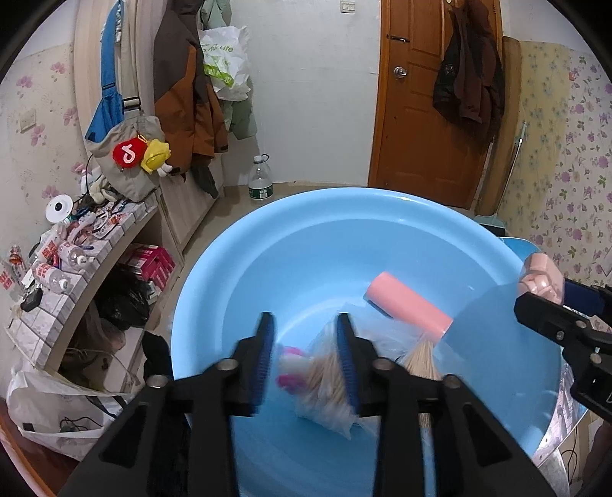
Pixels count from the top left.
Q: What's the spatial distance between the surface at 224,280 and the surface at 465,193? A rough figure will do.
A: 1.92 m.
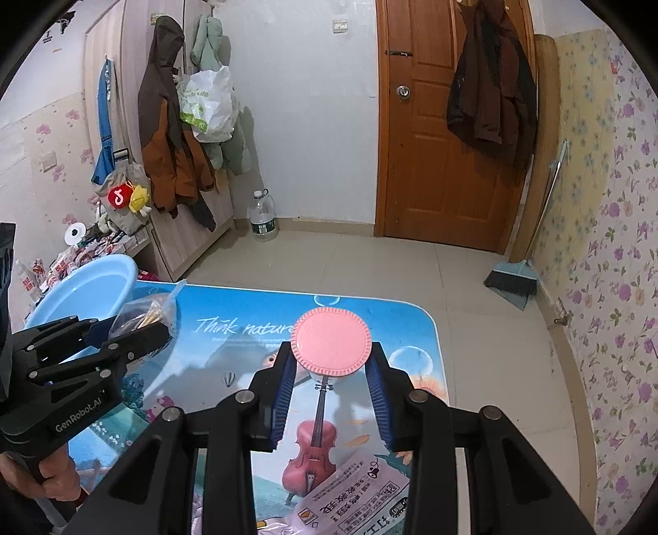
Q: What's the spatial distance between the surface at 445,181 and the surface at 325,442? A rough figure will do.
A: 1.43 m.
